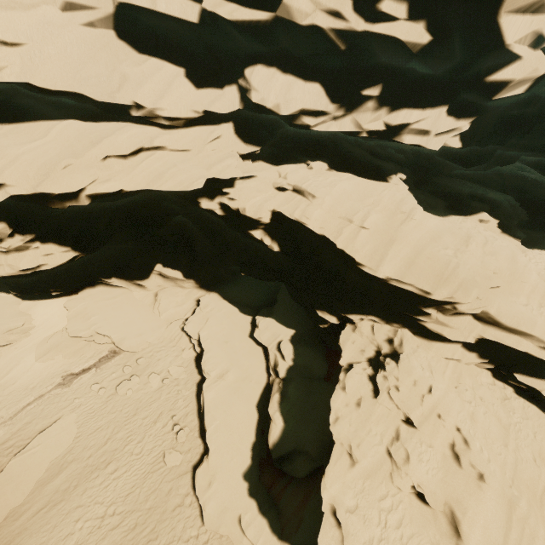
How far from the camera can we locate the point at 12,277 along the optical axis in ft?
47.6

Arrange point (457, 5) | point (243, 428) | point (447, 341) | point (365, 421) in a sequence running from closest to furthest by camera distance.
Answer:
point (457, 5), point (365, 421), point (447, 341), point (243, 428)

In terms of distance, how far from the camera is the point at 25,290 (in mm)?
17703

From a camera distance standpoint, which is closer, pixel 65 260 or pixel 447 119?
pixel 447 119

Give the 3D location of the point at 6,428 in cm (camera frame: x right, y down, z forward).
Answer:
(-1466, 861, 1501)

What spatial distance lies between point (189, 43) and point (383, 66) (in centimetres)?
692

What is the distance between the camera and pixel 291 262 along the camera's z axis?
14406 mm

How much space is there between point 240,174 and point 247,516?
525 inches

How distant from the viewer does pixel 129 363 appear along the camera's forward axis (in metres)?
17.6

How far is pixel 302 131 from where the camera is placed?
42.7 ft

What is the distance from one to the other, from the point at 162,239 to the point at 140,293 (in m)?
5.80

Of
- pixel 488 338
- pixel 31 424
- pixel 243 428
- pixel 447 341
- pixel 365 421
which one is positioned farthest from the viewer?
pixel 31 424

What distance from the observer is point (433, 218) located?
1220 centimetres

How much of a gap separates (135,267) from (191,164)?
42.7 ft

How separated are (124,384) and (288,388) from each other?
9850mm

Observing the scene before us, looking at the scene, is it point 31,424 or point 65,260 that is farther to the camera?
point 31,424

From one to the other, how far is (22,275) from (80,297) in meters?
6.50

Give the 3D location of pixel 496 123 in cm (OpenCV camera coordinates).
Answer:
(936, -620, 1137)

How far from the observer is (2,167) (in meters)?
8.76

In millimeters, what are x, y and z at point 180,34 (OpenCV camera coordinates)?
(-3163, -8223, 9414)

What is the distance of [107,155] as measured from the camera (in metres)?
9.62

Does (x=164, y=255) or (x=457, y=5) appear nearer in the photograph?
(x=457, y=5)

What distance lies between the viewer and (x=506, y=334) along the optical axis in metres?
10.4
